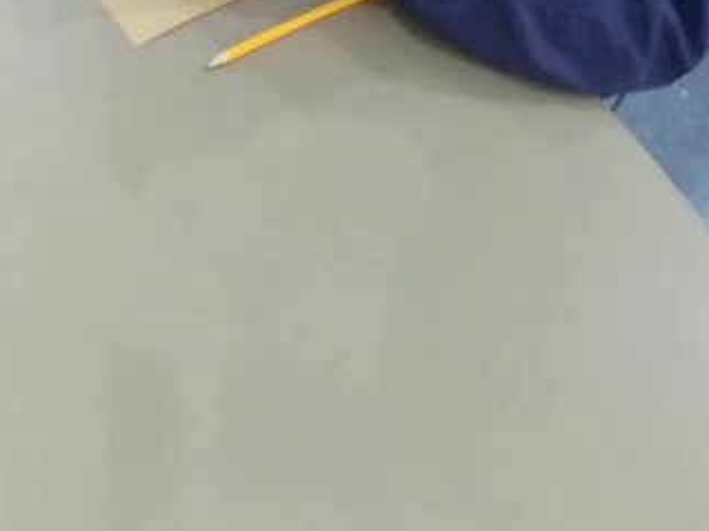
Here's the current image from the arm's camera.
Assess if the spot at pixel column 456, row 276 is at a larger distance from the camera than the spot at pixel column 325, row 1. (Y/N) N
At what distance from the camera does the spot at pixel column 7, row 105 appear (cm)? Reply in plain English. Close to 48.7 cm.
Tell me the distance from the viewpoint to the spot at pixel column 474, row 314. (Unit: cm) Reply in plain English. 47.3 cm or so.
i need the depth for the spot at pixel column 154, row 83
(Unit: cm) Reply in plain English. Looks like 50.8 cm.
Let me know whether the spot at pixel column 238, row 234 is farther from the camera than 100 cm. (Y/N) N
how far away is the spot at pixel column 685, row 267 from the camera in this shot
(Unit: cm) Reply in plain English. Close to 51.2 cm.
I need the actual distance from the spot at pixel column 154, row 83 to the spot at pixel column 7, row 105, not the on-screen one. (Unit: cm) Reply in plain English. That's roughly 9.8 cm.
